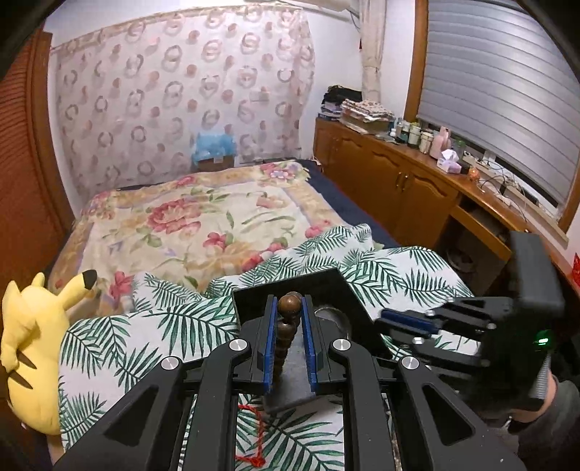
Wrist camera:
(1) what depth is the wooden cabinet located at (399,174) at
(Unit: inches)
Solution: 49.9
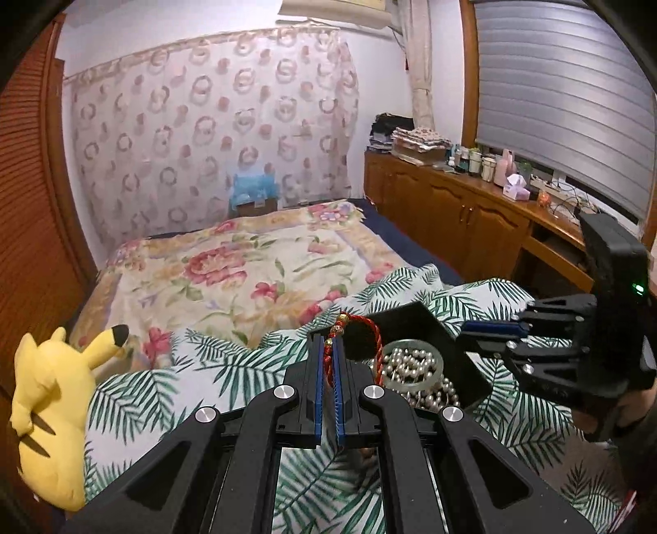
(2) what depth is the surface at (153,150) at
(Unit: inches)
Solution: 51.7
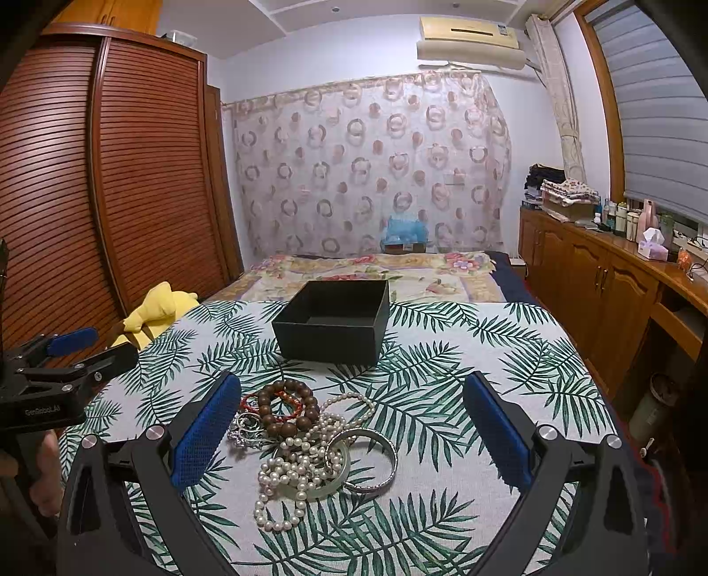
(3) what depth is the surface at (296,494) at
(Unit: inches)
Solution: 6.9
